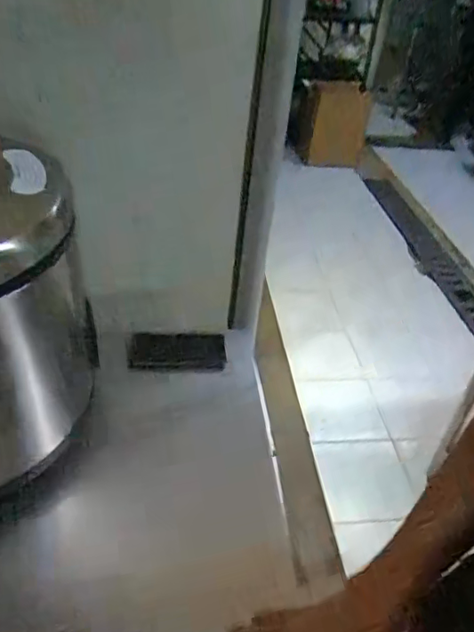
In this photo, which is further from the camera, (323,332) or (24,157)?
(323,332)

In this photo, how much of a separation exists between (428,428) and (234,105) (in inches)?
67.24

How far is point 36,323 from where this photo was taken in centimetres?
78.8

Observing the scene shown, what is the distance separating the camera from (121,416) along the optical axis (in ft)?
2.519

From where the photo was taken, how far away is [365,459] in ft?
7.073

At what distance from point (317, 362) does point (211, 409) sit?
1.292 m

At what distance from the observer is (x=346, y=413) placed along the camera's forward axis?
2.083m

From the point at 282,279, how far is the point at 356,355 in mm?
468

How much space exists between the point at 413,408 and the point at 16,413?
1.928m

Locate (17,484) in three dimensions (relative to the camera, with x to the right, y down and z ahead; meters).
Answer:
(-0.269, 0.206, 0.662)

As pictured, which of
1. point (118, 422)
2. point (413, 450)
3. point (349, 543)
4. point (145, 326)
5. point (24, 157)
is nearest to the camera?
point (24, 157)

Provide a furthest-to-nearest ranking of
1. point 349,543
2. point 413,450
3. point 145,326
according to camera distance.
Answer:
point 413,450 > point 349,543 > point 145,326

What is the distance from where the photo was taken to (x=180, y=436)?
2.706 feet

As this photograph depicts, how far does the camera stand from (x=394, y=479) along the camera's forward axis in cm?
224.0

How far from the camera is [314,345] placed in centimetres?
209.2

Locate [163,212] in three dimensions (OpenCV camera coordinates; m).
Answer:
(-0.124, -0.176, 0.888)

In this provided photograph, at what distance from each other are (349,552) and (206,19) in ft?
4.664

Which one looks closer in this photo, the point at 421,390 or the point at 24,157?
the point at 24,157

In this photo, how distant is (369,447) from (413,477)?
0.310 meters

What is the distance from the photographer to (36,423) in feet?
2.236

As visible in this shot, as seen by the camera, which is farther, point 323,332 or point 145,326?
point 323,332

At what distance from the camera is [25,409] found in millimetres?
672

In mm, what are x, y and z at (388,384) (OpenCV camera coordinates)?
(632, 285, 2207)
